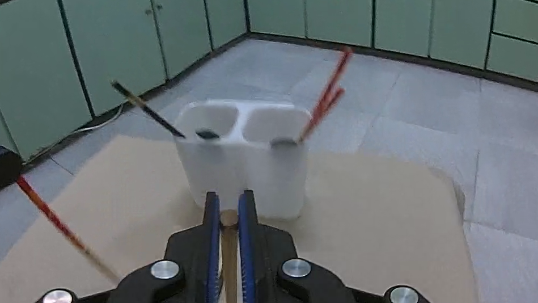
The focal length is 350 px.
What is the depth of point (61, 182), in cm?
129.7
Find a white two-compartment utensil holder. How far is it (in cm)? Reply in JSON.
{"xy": [242, 159], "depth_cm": 36.6}
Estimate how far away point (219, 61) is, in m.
2.221
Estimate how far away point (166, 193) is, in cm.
47.7
